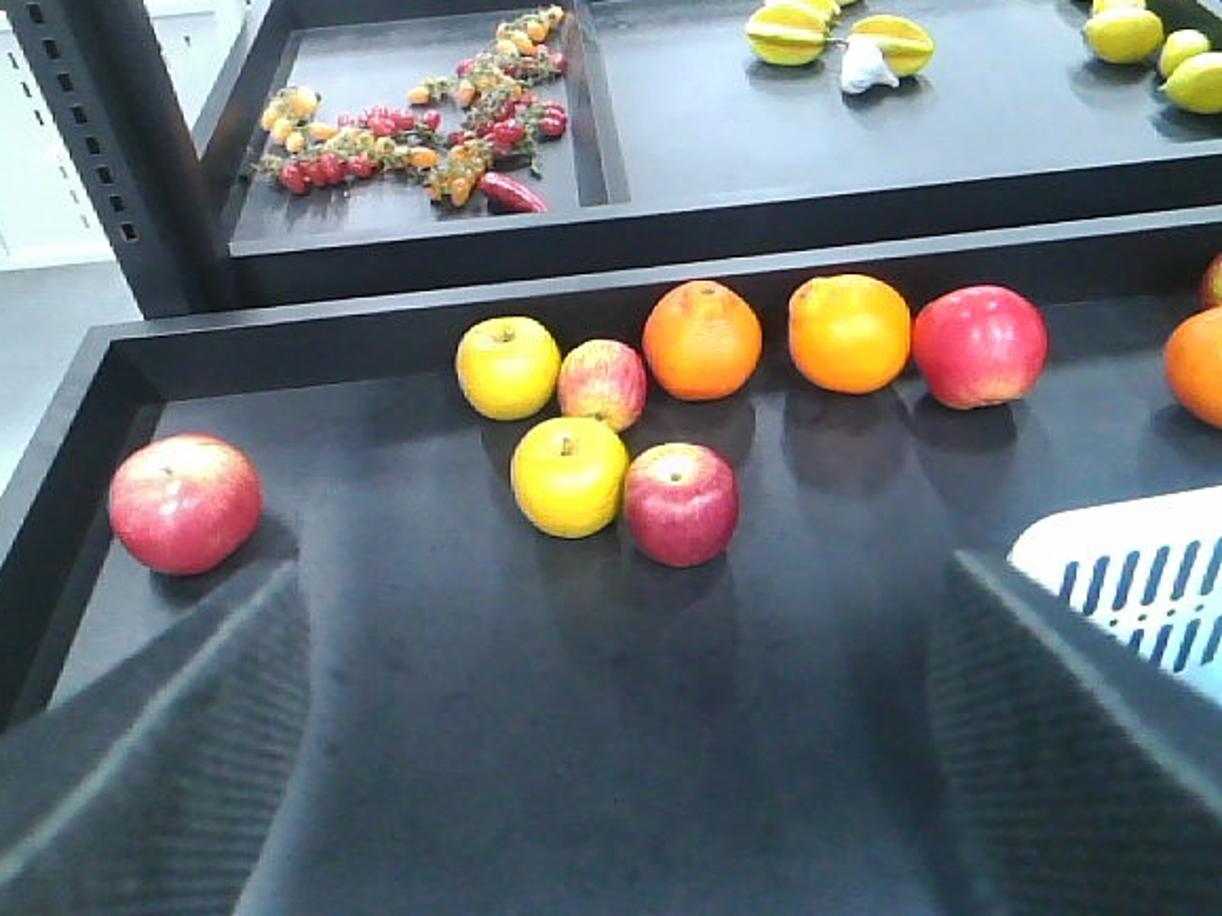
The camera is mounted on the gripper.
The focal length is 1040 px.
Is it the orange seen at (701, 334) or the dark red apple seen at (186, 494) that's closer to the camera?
the dark red apple
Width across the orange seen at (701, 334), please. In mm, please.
roughly 89 mm
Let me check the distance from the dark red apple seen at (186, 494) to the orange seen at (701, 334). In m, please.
roughly 0.364 m
